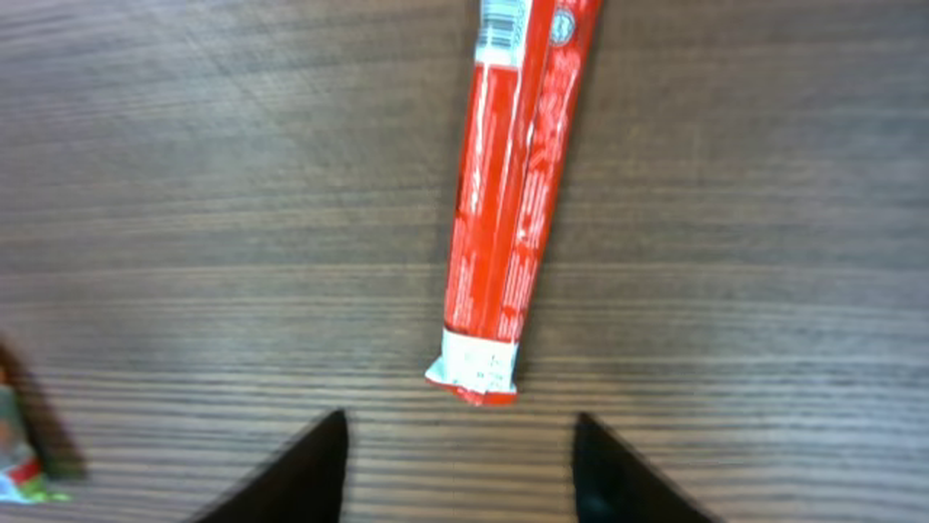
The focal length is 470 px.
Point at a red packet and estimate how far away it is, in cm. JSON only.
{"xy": [537, 31], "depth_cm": 12.3}
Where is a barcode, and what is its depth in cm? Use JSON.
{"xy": [501, 57], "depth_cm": 12.6}
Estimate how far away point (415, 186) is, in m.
0.15
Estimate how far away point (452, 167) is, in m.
0.15
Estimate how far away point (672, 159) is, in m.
0.14
